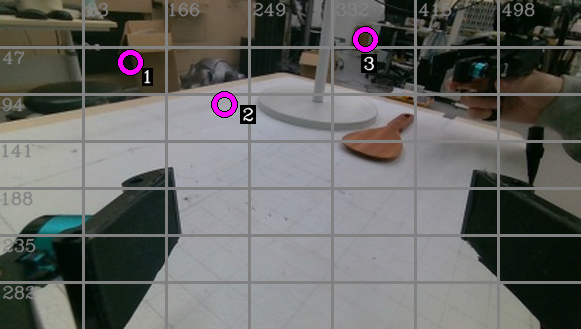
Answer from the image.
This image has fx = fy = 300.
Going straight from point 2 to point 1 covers 85.8 in.
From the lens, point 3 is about 163.7 in away.
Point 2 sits 19.8 in from the camera.
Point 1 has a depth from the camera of 88.8 in.
